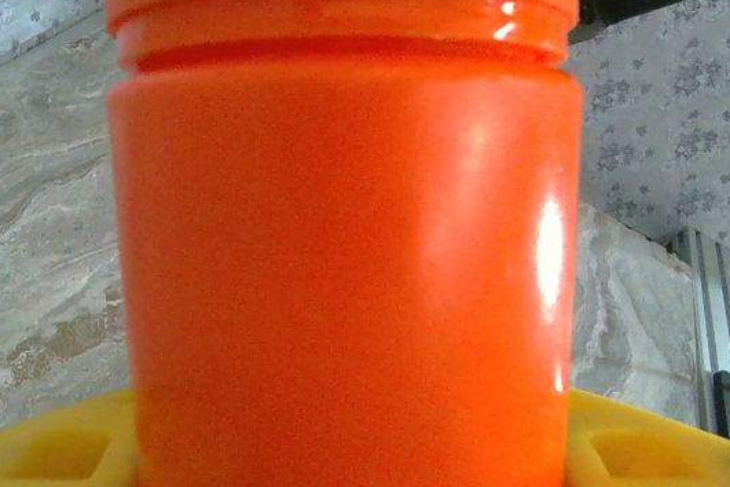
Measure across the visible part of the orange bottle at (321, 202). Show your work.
Actual size ≈ 4.9 cm
Edge pixels: (116, 202), (578, 202)
Size in the image = 578 − 116 = 462 px
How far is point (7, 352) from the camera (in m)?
0.340
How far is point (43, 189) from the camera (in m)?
0.418
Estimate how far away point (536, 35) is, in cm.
5.2
